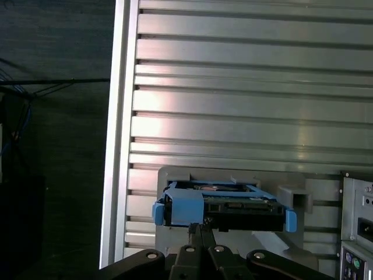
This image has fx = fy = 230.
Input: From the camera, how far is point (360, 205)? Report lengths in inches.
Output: Maybe 12.4 in.
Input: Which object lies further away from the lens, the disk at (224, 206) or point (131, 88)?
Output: That would be point (131, 88).
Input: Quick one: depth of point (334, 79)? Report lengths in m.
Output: Maybe 0.345 m.
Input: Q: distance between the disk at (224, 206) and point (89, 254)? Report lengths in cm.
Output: Around 121.9 cm, point to point.
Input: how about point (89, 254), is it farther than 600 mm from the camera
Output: Yes
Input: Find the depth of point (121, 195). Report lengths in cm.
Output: 34.7 cm from the camera.
